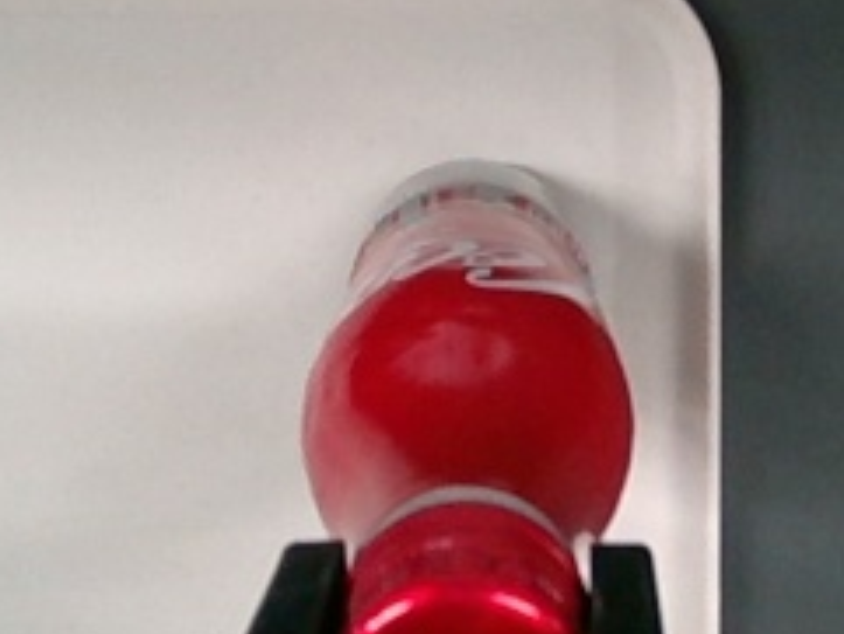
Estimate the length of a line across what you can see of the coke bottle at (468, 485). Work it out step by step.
True size ≈ 4.3 cm
Endpoints: (320, 504), (630, 465)
Size in pixels = √((630 − 320)² + (504 − 465)²) = 312 px
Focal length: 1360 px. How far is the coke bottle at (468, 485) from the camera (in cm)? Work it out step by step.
Depth = focal length × true size ÷ size in pixels = 1360 × 4.3 ÷ 312 = 18.7 cm
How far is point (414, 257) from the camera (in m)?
0.22
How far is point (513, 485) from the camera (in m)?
0.16
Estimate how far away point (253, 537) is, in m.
0.33
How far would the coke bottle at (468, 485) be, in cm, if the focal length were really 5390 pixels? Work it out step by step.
Depth = focal length × true size ÷ size in pixels = 5390 × 4.3 ÷ 312 = 74.3 cm
